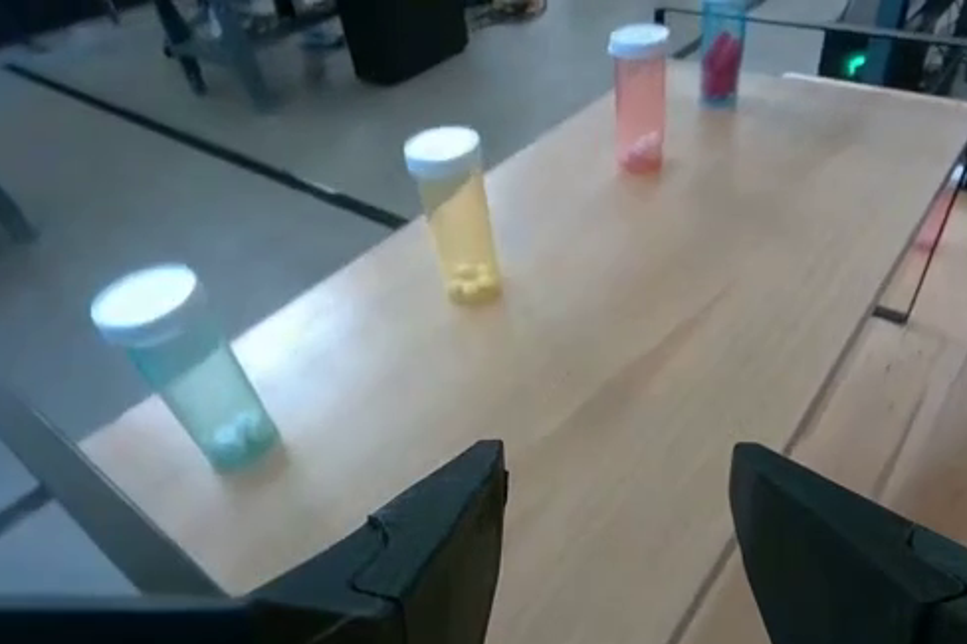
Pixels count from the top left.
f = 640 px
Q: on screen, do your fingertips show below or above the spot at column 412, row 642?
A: above
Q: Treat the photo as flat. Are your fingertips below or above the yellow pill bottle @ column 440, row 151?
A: below
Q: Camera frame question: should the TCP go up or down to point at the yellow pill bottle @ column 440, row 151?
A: up
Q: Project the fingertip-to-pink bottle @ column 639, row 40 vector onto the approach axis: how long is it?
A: approximately 8.8 inches
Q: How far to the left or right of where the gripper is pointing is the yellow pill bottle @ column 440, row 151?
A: 2.1 inches to the left
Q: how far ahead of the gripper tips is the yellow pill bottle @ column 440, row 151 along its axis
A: approximately 5.1 inches
